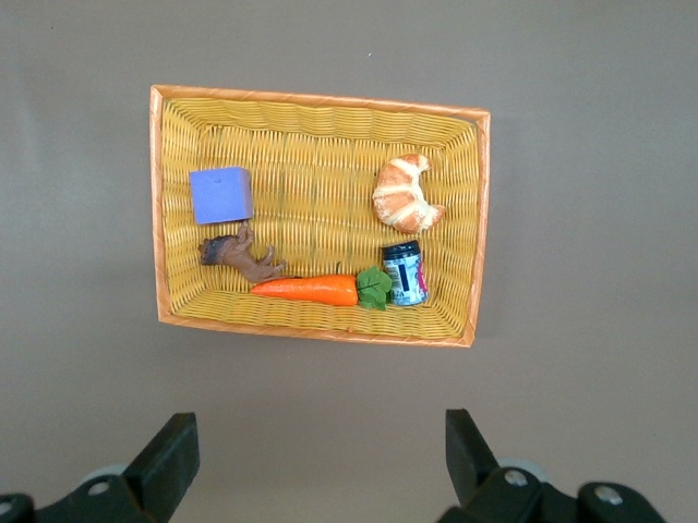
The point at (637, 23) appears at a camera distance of 52.9 cm.
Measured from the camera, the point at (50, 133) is 55.5 cm away.
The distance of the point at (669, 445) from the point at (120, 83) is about 90.5 cm.
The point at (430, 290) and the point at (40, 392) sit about 57.0 cm from each other.
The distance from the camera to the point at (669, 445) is 59.8 cm.
